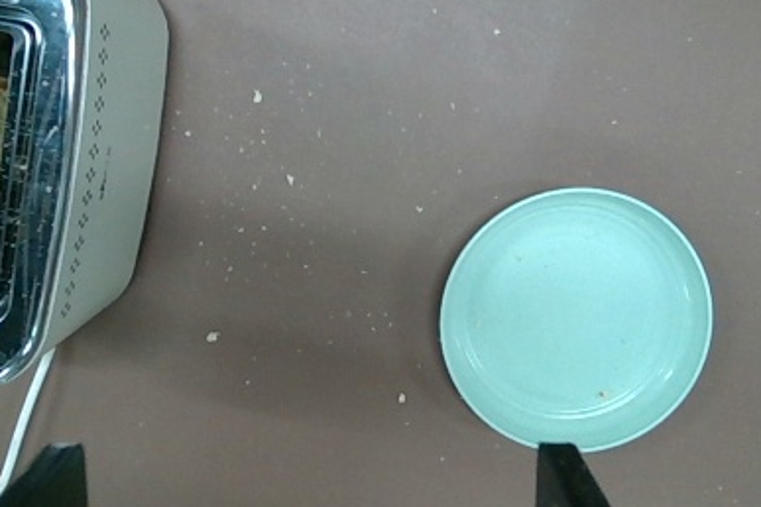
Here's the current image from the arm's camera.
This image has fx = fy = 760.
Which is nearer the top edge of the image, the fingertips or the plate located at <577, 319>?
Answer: The plate located at <577, 319> is closer to the top edge than the fingertips.
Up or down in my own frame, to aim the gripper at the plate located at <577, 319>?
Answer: Move the gripper down.
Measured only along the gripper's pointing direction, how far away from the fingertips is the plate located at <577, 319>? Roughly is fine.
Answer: Approx. 40 cm.
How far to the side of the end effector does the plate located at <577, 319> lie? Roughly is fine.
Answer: Around 17 cm to the right.
